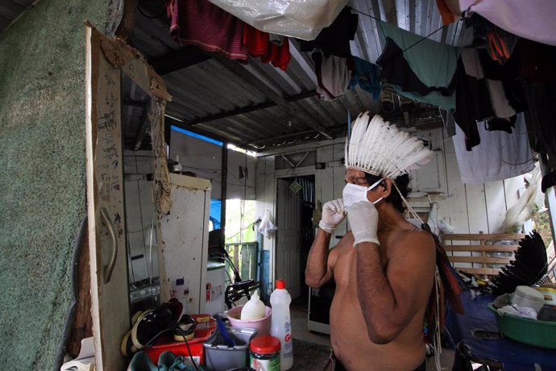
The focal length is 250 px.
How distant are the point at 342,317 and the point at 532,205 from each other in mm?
3937

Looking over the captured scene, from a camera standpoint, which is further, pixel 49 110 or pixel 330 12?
pixel 49 110

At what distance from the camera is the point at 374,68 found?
7.68ft

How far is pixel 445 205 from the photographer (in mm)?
4371

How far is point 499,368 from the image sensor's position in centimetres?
122

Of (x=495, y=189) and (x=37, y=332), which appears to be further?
(x=495, y=189)

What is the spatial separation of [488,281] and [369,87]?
3.10 metres

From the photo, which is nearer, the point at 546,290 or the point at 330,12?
the point at 330,12

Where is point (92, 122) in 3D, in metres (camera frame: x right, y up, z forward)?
(-0.72, 0.25, 0.99)

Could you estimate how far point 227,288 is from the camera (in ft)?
12.2

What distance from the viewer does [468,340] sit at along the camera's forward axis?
169cm

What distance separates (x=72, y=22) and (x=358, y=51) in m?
2.52

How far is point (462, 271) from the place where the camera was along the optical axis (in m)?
3.79

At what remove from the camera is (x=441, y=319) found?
4.09 feet

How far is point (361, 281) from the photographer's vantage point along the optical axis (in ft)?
3.51

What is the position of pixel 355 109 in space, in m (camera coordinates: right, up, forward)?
(1.33, 1.31, 4.34)

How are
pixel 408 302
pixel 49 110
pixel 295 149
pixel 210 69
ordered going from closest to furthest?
pixel 408 302 → pixel 49 110 → pixel 210 69 → pixel 295 149

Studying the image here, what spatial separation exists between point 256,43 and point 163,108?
771mm

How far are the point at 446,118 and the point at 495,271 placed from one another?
254 cm

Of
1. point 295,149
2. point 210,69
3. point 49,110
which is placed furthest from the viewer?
point 295,149

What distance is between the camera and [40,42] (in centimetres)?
172

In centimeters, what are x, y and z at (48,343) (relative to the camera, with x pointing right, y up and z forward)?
(-109, -75, 120)

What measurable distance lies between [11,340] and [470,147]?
3.49 m
